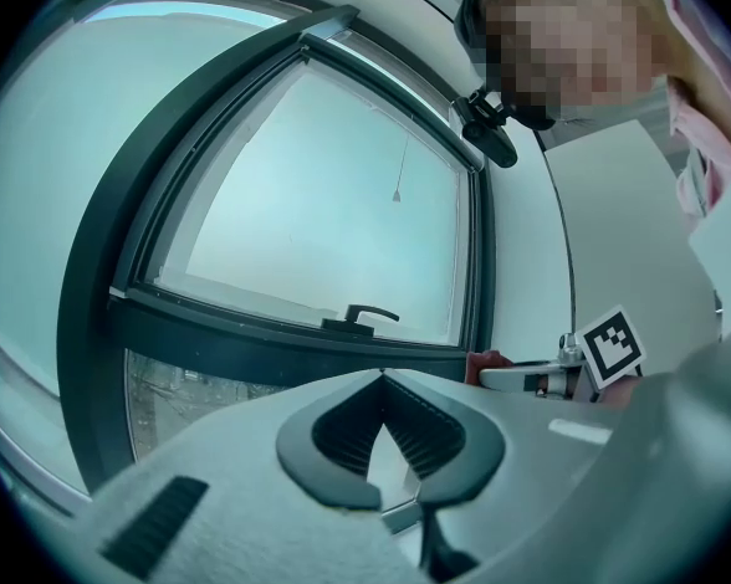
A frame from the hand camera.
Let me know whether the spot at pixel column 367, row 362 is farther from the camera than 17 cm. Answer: yes
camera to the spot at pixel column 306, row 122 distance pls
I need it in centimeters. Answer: About 37.8 cm from the camera.
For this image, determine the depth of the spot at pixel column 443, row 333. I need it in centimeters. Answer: Roughly 59.1 cm from the viewpoint.
